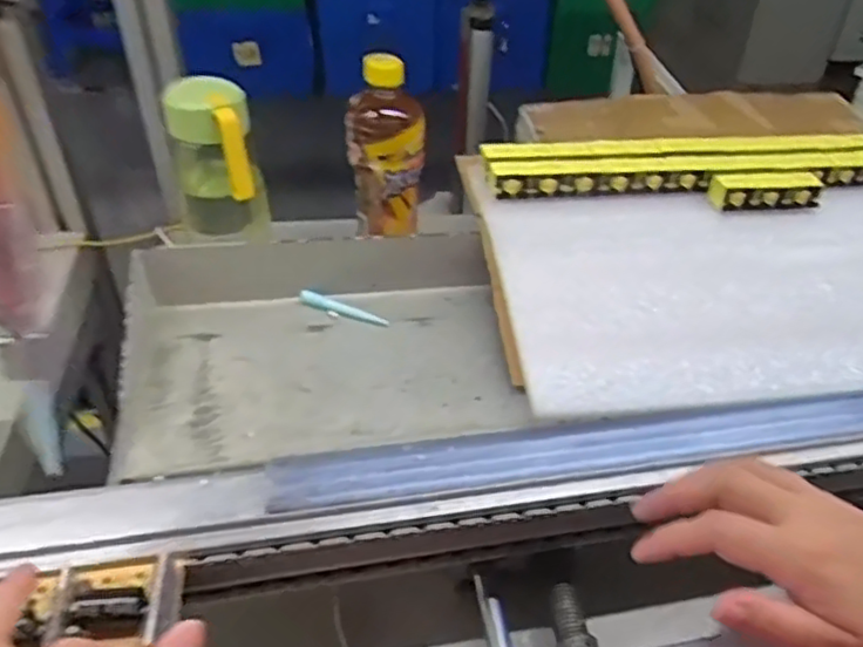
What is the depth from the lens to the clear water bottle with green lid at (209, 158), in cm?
66.1
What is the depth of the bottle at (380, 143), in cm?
69.3
